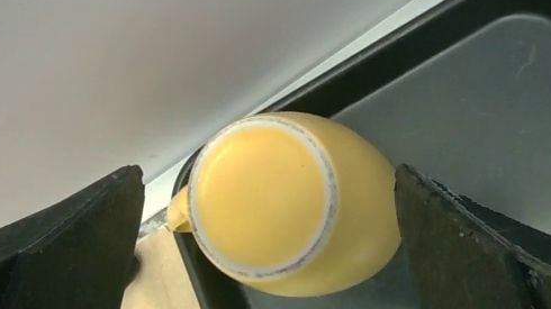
<question>To centre the black tray at (517, 94) in the photo, should the black tray at (517, 94) be slid left or right, as seen from the camera?</question>
<answer>left</answer>
<question>If the camera rolled a full turn around its lens axis, which side of the image would the black tray at (517, 94) be on, left or right?</question>
<answer>right</answer>
